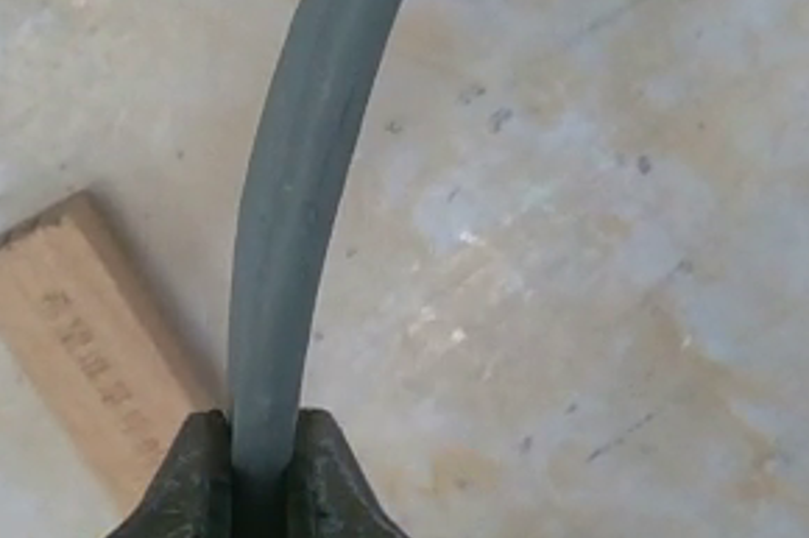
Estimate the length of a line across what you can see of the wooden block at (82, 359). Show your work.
Actual span ≈ 2.7 cm
Edge pixels: (37, 388), (162, 309)
Span in the image = √((162 − 37)² + (388 − 309)²) = 148 px
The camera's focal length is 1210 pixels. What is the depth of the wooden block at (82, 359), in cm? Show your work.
Distance = focal length × actual span / span in the image = 1210 × 2.7 / 148 = 22.1 cm
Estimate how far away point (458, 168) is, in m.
0.224
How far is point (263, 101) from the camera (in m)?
0.220
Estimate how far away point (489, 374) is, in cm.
23.8
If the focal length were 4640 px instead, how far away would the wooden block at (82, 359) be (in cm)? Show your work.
Distance = focal length × actual span / span in the image = 4640 × 2.7 / 148 = 84.6 cm
